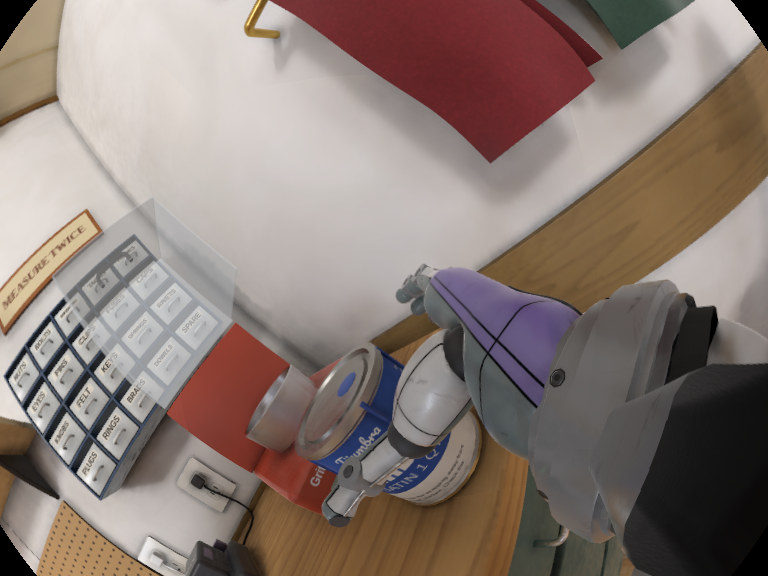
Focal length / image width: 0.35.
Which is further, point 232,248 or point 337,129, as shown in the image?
point 232,248

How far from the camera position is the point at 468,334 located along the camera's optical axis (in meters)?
0.08

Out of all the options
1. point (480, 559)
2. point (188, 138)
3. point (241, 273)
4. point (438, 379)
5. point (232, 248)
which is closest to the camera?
point (438, 379)

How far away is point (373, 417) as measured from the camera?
0.16 metres

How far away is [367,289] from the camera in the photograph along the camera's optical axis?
0.49m

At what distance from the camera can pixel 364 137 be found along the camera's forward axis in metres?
0.31

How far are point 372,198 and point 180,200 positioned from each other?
50.4cm

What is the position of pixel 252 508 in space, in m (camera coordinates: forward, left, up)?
(0.444, 0.314, -0.526)

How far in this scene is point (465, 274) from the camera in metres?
0.12

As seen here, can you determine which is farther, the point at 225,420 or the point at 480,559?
the point at 225,420

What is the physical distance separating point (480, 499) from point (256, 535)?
0.51 metres

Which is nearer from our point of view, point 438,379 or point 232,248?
point 438,379

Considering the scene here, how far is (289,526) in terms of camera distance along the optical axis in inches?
11.84

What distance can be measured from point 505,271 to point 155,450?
806mm

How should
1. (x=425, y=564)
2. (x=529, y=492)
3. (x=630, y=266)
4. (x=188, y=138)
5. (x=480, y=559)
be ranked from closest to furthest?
(x=480, y=559)
(x=425, y=564)
(x=529, y=492)
(x=630, y=266)
(x=188, y=138)

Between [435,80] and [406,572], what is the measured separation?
0.42m

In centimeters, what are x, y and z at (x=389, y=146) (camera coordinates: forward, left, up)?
(31.2, -0.7, 17.9)

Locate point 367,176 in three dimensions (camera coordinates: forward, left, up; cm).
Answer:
(34.9, 2.3, 15.2)

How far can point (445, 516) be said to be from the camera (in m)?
0.16

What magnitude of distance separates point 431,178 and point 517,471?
33.0cm

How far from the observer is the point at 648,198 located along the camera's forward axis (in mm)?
211

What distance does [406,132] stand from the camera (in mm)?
294

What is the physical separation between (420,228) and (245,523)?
2.447 feet
